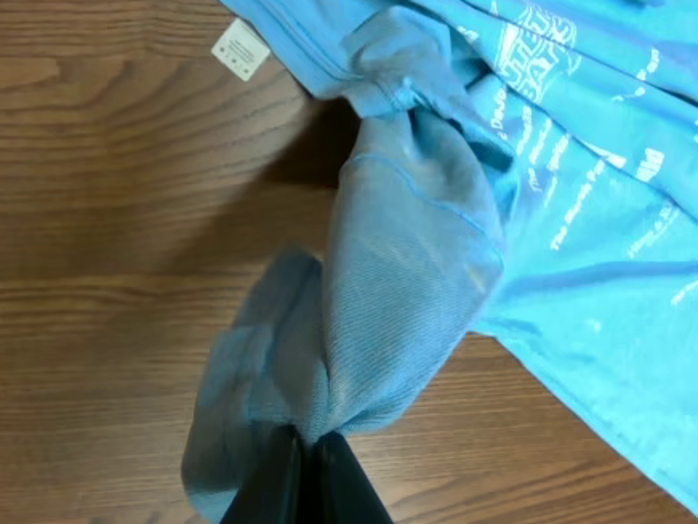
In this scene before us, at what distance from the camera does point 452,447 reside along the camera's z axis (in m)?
0.375

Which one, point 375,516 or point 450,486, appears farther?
point 450,486

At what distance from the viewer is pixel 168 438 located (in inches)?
12.92

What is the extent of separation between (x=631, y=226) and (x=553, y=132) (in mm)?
92

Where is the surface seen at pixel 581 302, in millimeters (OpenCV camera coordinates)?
(162, 28, 374)

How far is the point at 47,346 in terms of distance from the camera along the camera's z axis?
301 millimetres

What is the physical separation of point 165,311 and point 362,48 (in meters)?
0.195

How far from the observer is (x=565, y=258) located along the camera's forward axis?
36.4 cm

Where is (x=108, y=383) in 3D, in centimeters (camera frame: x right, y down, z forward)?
(-15.0, 7.6, 31.3)

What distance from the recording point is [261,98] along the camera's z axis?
0.988 ft

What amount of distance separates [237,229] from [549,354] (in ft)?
0.771

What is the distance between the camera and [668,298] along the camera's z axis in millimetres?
389

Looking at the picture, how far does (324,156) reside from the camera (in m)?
0.316

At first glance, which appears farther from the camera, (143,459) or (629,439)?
(629,439)

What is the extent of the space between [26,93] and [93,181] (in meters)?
0.058

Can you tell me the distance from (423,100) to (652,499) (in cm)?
36.6

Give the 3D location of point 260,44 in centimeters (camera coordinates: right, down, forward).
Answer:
(-5.1, -12.5, 29.5)

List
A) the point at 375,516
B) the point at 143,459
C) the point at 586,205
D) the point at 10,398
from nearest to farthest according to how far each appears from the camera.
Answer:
1. the point at 375,516
2. the point at 10,398
3. the point at 143,459
4. the point at 586,205

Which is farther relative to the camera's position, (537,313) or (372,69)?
(537,313)

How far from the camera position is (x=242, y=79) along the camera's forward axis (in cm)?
29.7

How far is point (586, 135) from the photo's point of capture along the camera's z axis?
0.342 m

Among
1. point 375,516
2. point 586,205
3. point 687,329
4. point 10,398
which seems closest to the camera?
point 375,516

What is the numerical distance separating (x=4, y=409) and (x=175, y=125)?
0.202 meters
